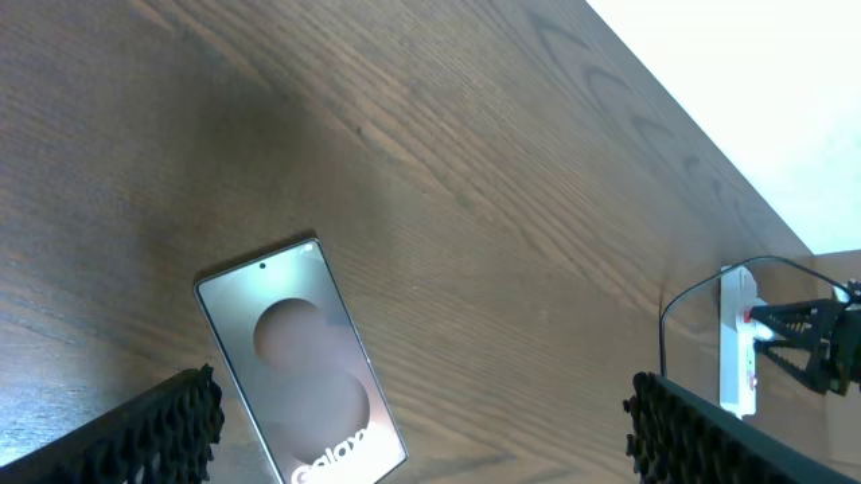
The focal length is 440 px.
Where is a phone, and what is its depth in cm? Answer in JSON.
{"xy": [291, 347], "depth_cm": 26.9}
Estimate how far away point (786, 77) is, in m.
0.570
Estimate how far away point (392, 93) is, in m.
0.345
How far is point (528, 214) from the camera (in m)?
0.416
